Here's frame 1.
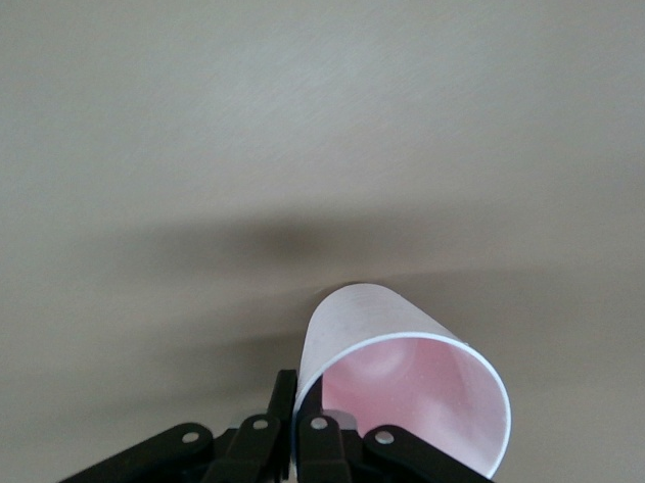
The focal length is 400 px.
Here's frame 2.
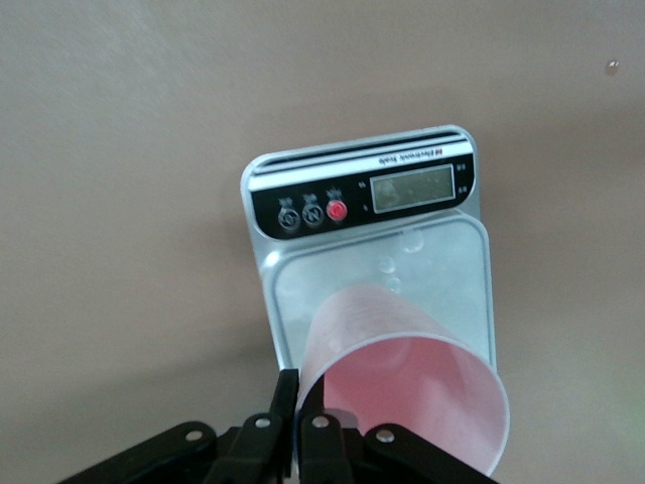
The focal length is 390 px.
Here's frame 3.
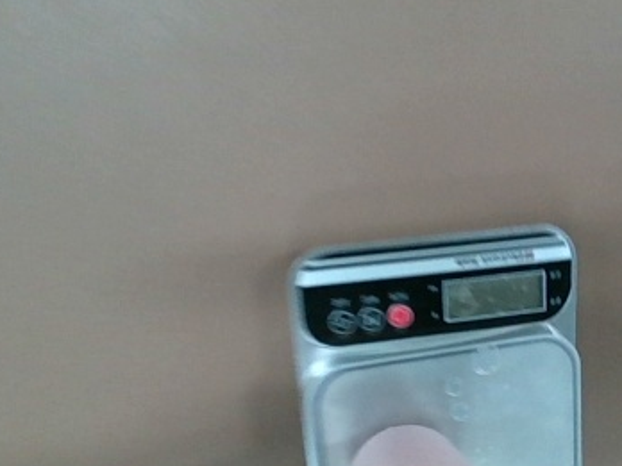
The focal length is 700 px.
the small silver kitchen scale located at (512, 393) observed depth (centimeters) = 33.8
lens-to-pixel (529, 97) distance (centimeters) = 34.4
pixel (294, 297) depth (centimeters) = 33.5
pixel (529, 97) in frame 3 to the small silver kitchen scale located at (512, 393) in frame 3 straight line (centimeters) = 15.0
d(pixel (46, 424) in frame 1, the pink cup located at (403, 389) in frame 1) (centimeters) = 20.1
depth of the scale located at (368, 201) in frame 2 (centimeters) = 22.9
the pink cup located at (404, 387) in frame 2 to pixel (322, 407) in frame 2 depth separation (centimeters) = 6.8
